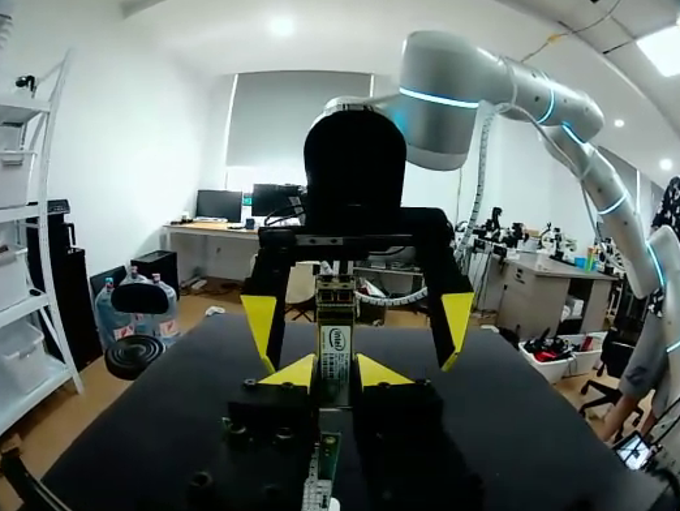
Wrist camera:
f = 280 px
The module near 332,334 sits 10 cm from the camera.
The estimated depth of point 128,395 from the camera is 26 cm.
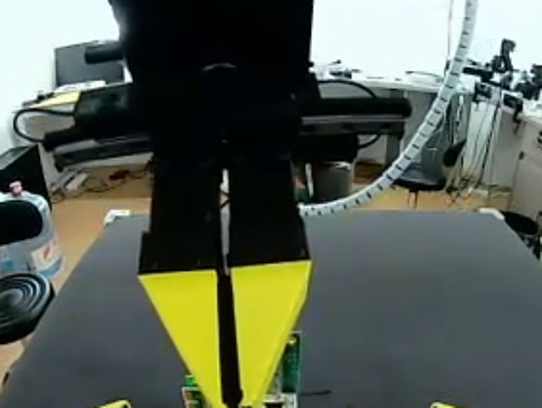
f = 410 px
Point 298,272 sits 10 cm from the camera.
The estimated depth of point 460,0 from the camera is 253 cm.
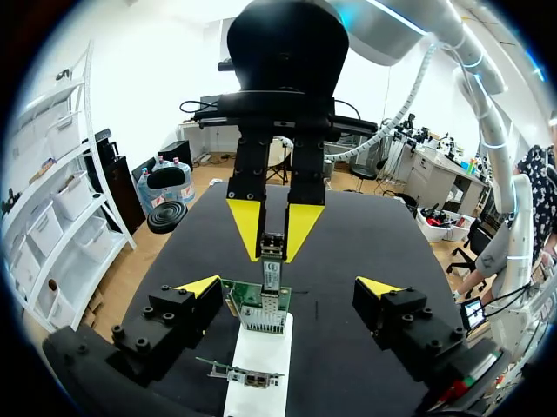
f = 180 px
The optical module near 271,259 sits 12 cm from the camera.
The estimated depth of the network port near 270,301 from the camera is 16 cm.
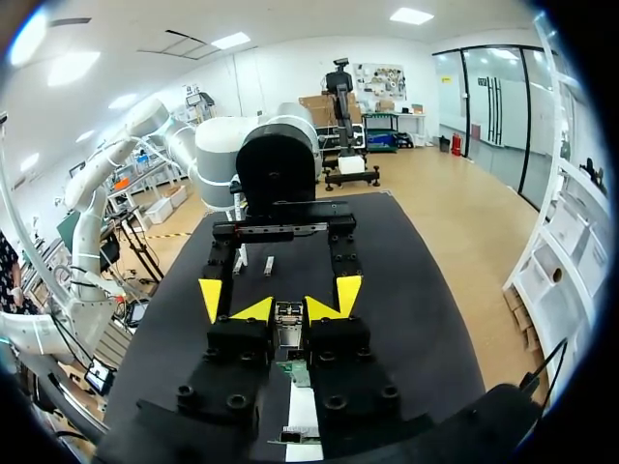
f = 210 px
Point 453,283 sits 102 cm from the camera.
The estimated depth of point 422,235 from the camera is 147 cm.
